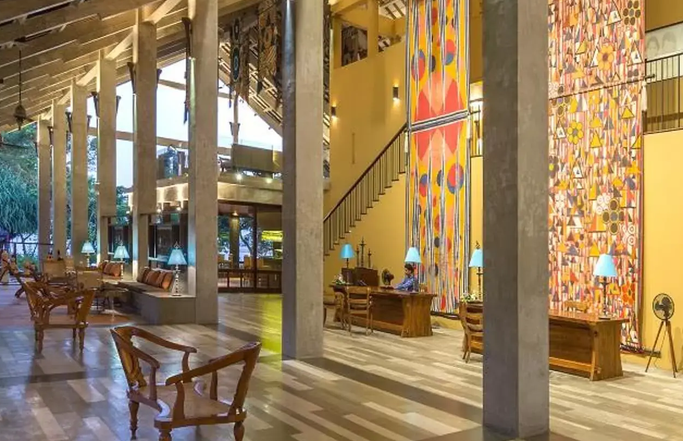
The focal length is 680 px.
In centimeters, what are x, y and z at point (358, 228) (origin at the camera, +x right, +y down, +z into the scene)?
(33, 16, 1401)

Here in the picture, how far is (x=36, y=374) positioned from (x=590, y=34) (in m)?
7.84

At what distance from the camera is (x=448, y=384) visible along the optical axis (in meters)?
6.91

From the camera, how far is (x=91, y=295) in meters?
7.92

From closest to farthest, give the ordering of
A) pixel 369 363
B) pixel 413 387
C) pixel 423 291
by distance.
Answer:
pixel 413 387 → pixel 369 363 → pixel 423 291

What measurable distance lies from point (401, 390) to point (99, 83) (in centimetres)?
1222

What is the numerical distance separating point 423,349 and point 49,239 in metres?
19.1

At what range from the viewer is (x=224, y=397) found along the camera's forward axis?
5745 mm

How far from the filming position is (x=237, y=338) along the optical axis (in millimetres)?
9481

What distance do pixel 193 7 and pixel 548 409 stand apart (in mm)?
8397

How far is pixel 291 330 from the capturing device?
809 cm

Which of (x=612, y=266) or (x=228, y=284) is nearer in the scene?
(x=612, y=266)

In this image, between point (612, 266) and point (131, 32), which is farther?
point (131, 32)

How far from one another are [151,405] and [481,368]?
13.1ft

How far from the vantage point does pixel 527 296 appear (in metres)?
5.20

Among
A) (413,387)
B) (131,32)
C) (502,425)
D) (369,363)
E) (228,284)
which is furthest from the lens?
(228,284)

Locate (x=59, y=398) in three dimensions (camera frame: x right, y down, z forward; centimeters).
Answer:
(-249, 156, 597)

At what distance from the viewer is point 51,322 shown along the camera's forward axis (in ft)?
35.3

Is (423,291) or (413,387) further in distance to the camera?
(423,291)

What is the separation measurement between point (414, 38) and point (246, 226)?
1176 centimetres

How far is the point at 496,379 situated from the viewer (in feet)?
17.4

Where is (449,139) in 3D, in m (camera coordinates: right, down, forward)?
(1.75, -1.32, 11.03)

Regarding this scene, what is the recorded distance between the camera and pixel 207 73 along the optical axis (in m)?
10.8
